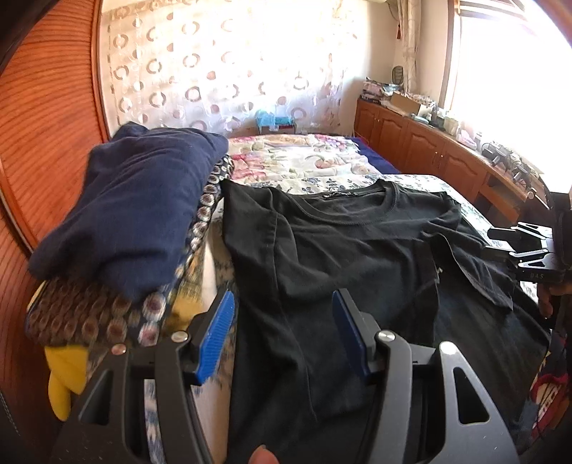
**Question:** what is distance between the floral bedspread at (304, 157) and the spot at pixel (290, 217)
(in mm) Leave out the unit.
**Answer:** 904

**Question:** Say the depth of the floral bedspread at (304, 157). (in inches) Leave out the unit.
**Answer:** 42.6

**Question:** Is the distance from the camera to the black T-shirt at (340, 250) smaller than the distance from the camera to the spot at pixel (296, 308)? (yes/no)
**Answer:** No.

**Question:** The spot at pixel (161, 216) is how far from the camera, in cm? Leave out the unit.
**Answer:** 12.3

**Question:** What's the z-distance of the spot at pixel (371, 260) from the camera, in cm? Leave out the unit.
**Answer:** 22.3

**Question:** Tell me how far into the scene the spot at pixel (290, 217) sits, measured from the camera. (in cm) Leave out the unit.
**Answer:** 27.3

